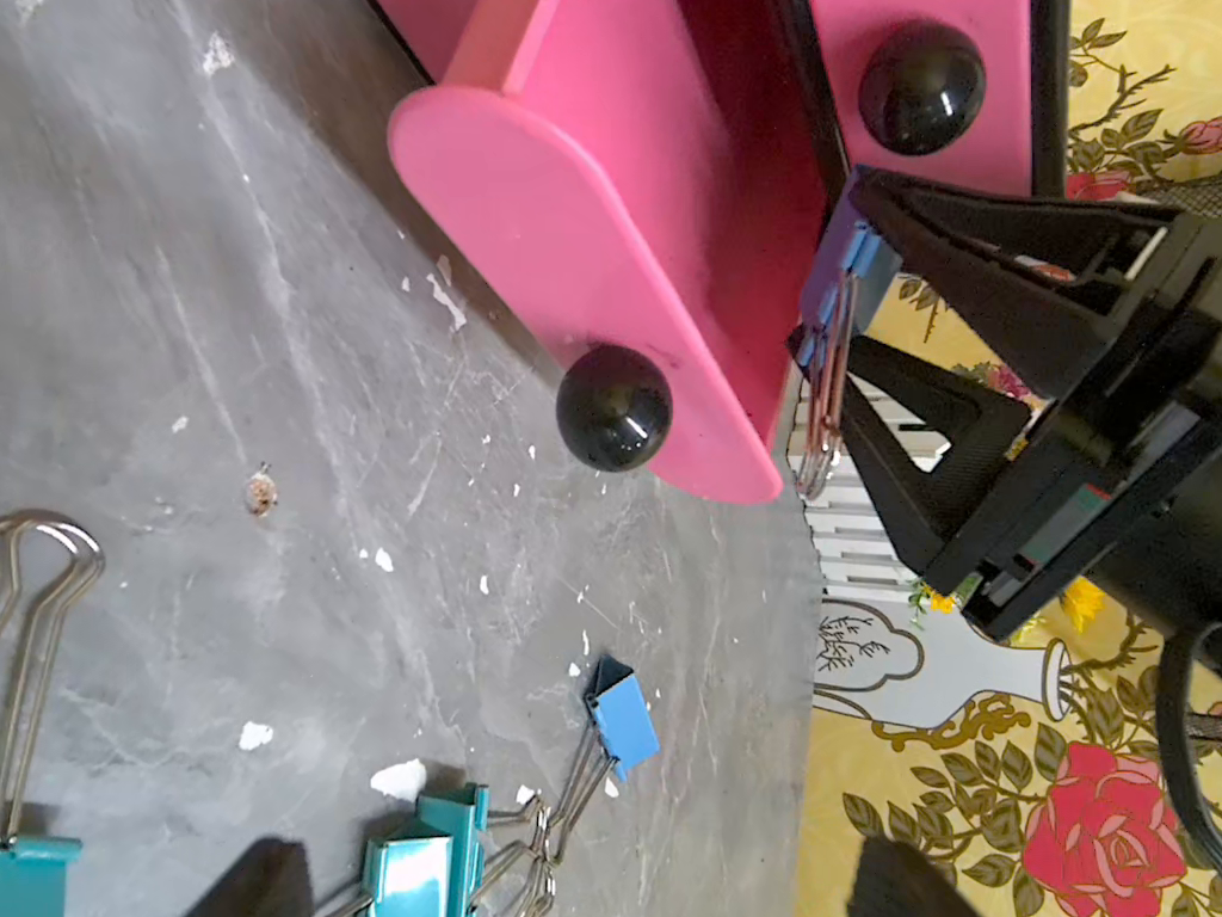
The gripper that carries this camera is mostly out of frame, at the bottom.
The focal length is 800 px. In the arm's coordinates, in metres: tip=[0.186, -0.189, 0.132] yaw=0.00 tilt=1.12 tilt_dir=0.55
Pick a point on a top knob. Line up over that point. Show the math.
Top knob: at (918, 92)
Going straight down, the gripper lands at: (12, 714)
Gap right in the picture ~ 0.133 m
Gap up in the picture ~ 0.133 m
Picture right, in the arm's axes = (cos(yaw), sin(yaw)) = (cos(0.00), sin(0.00)) = (1.000, 0.000)
Picture up, in the arm's axes = (-sin(yaw), cos(yaw)) = (0.000, 1.000)
Move = gap right * picture right + gap up * picture up = 0.133 * (1.000, 0.000) + 0.133 * (0.000, 1.000) = (0.133, 0.133) m
Target = tip + move = (0.186, -0.189) + (0.133, 0.133) = (0.319, -0.056) m
Length of the move = sqrt(0.133**2 + 0.133**2) = 0.188 m
Lined up before moving (within 0.02 m)? 0.188 >= 0.02, so no
